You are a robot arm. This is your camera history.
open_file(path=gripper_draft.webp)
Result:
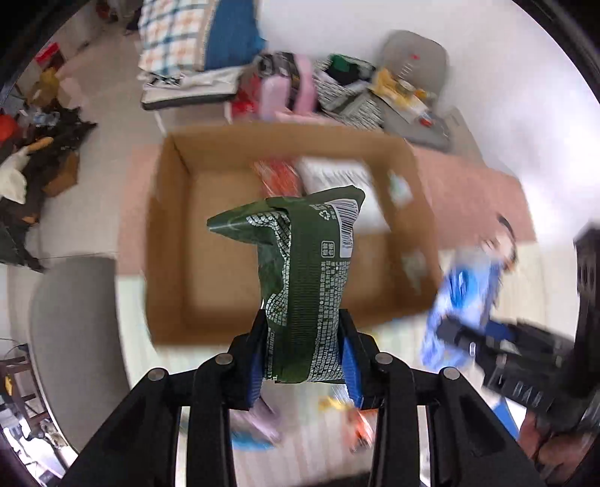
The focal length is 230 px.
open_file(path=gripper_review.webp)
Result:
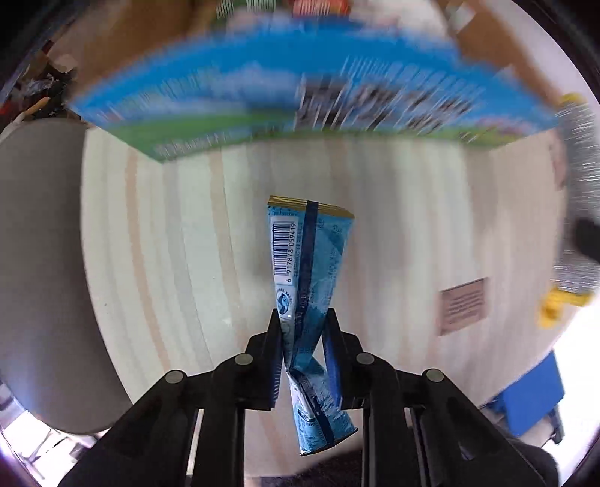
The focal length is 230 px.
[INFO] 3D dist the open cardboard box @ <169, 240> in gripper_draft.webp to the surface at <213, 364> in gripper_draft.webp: 22.1 centimeters
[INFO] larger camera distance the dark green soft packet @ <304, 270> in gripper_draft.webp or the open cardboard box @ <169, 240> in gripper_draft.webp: the open cardboard box
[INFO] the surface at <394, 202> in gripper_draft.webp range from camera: 33.4 centimeters
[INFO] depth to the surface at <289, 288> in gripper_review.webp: 9.6 centimeters
